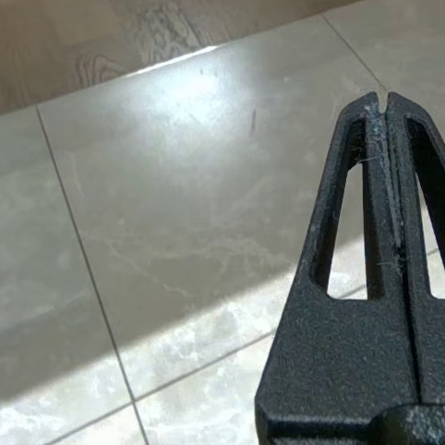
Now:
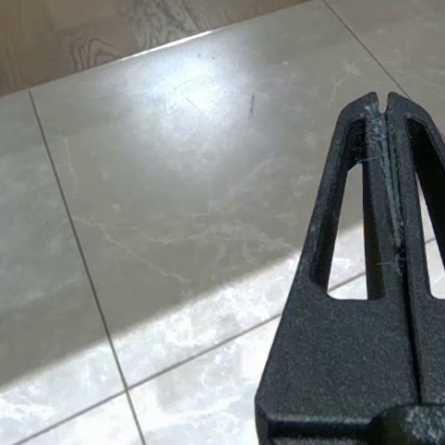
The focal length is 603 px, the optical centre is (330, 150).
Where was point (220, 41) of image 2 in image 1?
[222, 57]
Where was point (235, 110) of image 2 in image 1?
[237, 126]
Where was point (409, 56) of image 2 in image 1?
[406, 72]
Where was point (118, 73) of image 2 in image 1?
[123, 89]
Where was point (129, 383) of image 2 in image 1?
[136, 395]
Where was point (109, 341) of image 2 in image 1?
[116, 354]
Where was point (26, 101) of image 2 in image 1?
[33, 117]
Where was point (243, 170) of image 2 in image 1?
[244, 186]
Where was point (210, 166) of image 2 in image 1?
[213, 182]
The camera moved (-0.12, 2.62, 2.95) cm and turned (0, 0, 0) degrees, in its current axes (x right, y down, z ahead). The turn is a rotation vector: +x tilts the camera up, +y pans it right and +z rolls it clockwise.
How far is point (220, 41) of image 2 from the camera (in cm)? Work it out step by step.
Match in image 1: (222, 57)
Lens distortion: small
Without the rotation = (222, 57) rotated by (0, 0, 0) degrees = (222, 57)
Disparity in y = 57 − 41 = 16 px
Pixels from centre = 57 − 150 = -93 px
Depth = (focal length × move down − pixels from centre × move ahead) ÷ disparity = (603 × 2.62 − (-93) × 2.95) ÷ 16 = (1579.86 − (-274.35)) ÷ 16 = 1854.21 ÷ 16 = 115.9 cm
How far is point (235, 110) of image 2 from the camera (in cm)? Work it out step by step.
Match in image 1: (237, 126)
Lens distortion: small
Without the rotation = (237, 126) rotated by (0, 0, 0) degrees = (237, 126)
Disparity in y = 126 − 110 = 16 px
Pixels from centre = 126 − 150 = -24 px
Depth = (focal length × move down − pixels from centre × move ahead) ÷ disparity = (603 × 2.62 − (-24) × 2.95) ÷ 16 = (1579.86 − (-70.8)) ÷ 16 = 1650.66 ÷ 16 = 103.2 cm
